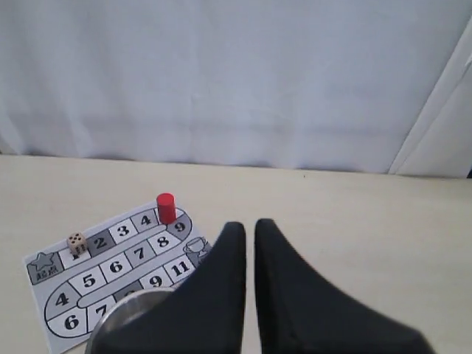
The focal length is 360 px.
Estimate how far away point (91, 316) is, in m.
0.584
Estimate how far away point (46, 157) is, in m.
0.874
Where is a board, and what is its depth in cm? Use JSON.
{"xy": [135, 254], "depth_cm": 67.5}
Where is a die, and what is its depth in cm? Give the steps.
Position in the image: (76, 241)
Edge pixels: (72, 234), (82, 253)
Size in pixels = √((82 − 72)² + (253 − 234)²) = 21 px
True size ≈ 3.9 cm
Distance from the camera = focal length × true size ÷ size in pixels = 360 × 3.9 ÷ 21 = 66.9 cm
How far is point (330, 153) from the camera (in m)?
0.842
